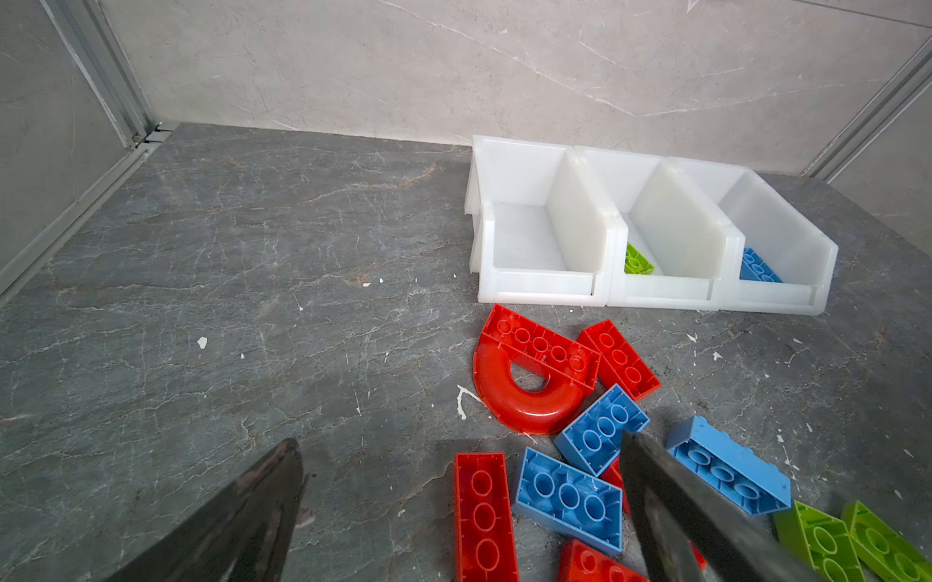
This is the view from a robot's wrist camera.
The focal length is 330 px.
1. Need the vertical delta between the gripper's pointing axis and the blue lego at 571,502 in tool coordinates.
A) up 12.2 centimeters B) down 12.2 centimeters
B
2. In this picture, how far from the camera is the blue lego at 571,502?
A) 20.3 centimeters B) 12.6 centimeters C) 33.0 centimeters
A
3. Please tell me the depth of the blue brick at 587,443 as seen from the camera.
A) 33.9 centimeters B) 23.2 centimeters C) 49.7 centimeters D) 15.8 centimeters
B
4. Determine the left-right offset of the blue lego at 571,502 from the fingertips.
A) right 6.7 centimeters B) left 6.7 centimeters
A
